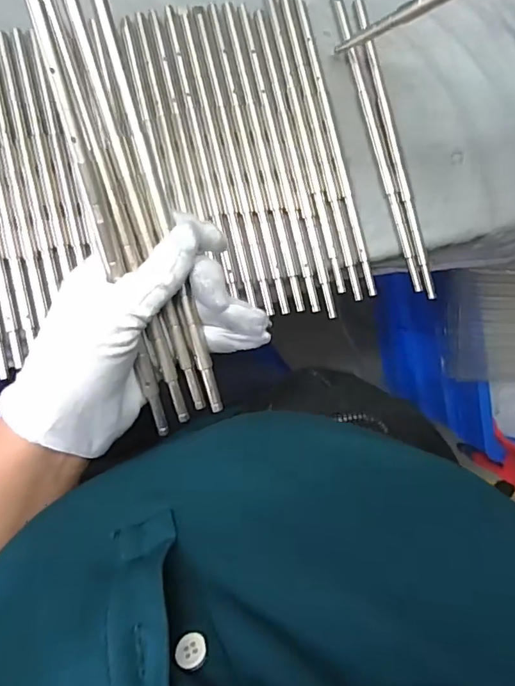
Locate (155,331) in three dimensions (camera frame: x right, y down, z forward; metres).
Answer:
(-0.052, -0.007, 0.258)

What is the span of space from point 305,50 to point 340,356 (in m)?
0.795

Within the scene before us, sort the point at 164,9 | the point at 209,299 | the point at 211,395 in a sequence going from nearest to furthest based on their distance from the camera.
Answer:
the point at 209,299 → the point at 211,395 → the point at 164,9

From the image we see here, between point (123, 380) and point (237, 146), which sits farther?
point (237, 146)

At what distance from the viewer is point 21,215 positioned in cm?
31.7

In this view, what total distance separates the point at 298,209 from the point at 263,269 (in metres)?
0.047

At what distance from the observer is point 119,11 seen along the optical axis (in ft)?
1.029

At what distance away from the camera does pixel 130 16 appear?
0.315 metres

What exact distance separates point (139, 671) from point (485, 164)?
1.142 ft

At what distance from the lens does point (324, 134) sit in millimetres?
326

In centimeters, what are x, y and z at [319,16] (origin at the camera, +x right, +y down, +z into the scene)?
(4.3, -22.8, 32.8)

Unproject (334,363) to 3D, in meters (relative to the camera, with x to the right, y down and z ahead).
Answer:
(0.166, 0.040, 1.075)

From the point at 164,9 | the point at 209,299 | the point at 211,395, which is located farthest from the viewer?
the point at 164,9

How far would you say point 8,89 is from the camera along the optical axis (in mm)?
312

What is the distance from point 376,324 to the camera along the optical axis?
3.400 ft

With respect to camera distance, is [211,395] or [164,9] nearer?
[211,395]

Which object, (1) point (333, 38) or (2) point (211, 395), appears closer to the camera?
(2) point (211, 395)

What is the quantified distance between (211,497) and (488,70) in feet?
1.103

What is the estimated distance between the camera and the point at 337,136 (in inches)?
12.91

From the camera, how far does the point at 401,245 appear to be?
334 millimetres

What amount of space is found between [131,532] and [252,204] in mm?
206

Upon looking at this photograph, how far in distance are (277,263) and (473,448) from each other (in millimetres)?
565

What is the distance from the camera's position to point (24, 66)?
31.0 centimetres
